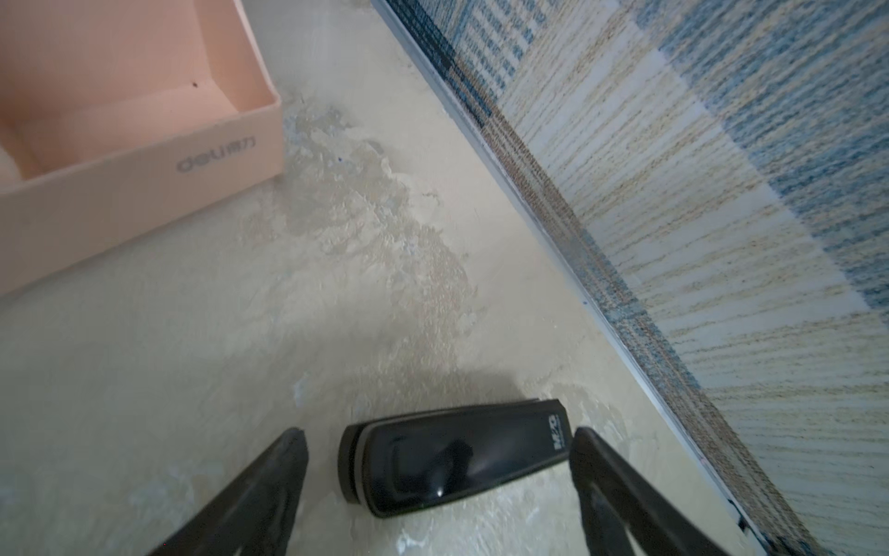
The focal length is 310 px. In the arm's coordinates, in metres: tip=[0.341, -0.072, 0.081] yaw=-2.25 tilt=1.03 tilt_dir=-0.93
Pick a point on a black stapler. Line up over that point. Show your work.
Black stapler: at (453, 462)
Going straight down, the gripper lands at: (416, 455)
Error right in the image ≈ 0.015 m
Error up in the image ≈ -0.002 m
Image right, in the arm's axes = (cos(yaw), sin(yaw)) = (cos(-2.25), sin(-2.25)) = (-0.628, -0.778)
Image up, in the arm's axes = (-sin(yaw), cos(yaw)) = (0.778, -0.628)
Move = error right × image right + error up × image up = 0.015 × (-0.628, -0.778) + (-0.002) × (0.778, -0.628) = (-0.011, -0.010) m
Goal = tip + move = (0.341, -0.072) + (-0.011, -0.010) = (0.330, -0.082) m
Length of the move = √((-0.011)² + (-0.010)²) = 0.015 m
Lined up already (within 0.02 m)? 0.015 < 0.02, so yes
